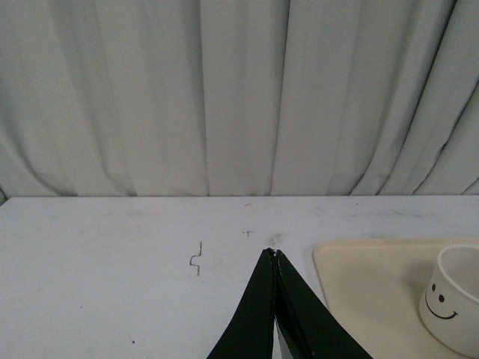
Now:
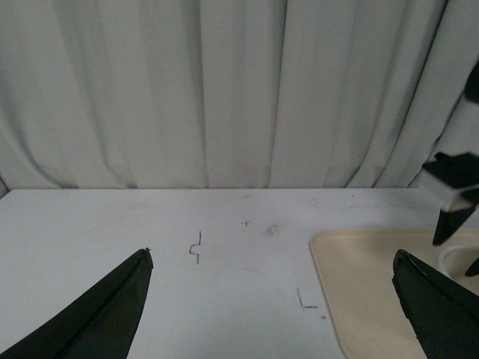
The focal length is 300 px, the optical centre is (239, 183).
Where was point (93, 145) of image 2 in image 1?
[92, 153]
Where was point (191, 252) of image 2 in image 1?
[191, 263]
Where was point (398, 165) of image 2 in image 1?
[403, 172]
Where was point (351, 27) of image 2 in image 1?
[355, 33]
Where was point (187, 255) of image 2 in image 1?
[187, 267]
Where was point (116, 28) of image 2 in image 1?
[114, 35]
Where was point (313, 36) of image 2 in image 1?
[316, 42]
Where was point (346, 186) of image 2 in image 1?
[349, 194]
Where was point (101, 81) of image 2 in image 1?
[100, 89]
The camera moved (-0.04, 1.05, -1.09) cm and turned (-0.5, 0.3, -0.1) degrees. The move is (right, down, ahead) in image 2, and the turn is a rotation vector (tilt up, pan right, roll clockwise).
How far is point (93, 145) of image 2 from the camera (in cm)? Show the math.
Match in image 1: (92, 153)
Lens distortion: small
With the camera's turn undone = (92, 153) rotated by (0.5, -0.3, 0.1) degrees = (90, 150)
Disparity in y = 150 - 145 = 5 px, too small to triangulate
Depth by eye: about 51.9 cm
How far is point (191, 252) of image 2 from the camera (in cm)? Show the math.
Match in image 1: (191, 263)
Lens distortion: small
With the camera's turn undone = (191, 263) rotated by (0.5, -0.3, 0.1) degrees = (189, 260)
Disparity in y = 260 - 252 = 8 px, too small to triangulate
Depth by eye: about 45.4 cm
